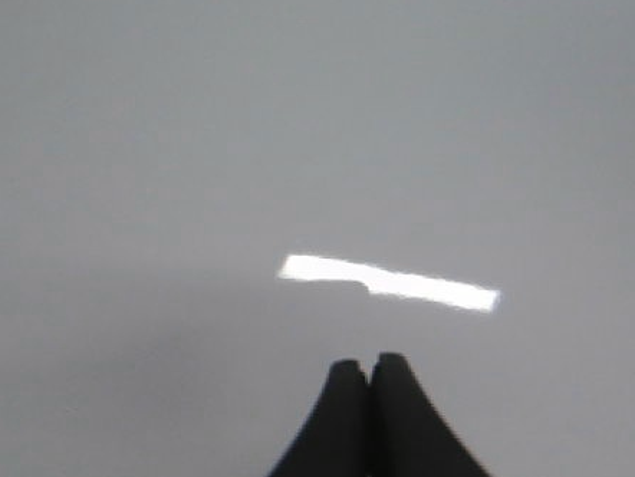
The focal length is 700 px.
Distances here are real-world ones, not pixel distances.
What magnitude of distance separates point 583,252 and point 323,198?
76 millimetres

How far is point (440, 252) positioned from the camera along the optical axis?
19.8 cm

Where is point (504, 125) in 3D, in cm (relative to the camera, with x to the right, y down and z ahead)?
(5.4, -3.3, 20.0)

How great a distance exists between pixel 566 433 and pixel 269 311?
90mm

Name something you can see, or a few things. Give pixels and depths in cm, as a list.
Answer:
- plain whiteboard (193, 105): 20.0 cm

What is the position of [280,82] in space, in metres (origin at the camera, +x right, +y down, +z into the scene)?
(-0.010, -0.044, 0.201)

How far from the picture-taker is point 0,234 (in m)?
0.197

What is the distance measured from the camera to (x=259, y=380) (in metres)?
0.197

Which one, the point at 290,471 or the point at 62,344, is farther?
the point at 62,344

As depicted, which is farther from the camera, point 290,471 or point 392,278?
point 392,278

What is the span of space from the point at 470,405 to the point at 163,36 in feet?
0.443

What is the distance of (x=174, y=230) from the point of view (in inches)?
7.79

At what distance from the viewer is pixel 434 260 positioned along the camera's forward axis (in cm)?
19.8

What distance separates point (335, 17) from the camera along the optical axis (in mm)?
202

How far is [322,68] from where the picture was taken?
201 mm

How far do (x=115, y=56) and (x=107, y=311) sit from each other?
0.231 ft

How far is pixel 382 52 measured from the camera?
20.1 cm
